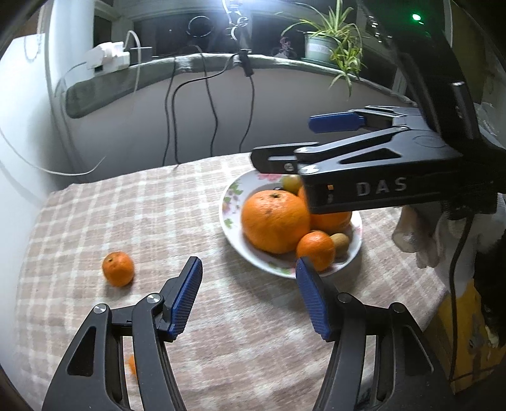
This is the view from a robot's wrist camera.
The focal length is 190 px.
Does the orange located at (274, 218) have a width above 120 millimeters?
no
Which way, closer to the camera or farther from it, must the floral plate located at (252, 181) be carried to arrive at the orange located at (274, 218)?
closer
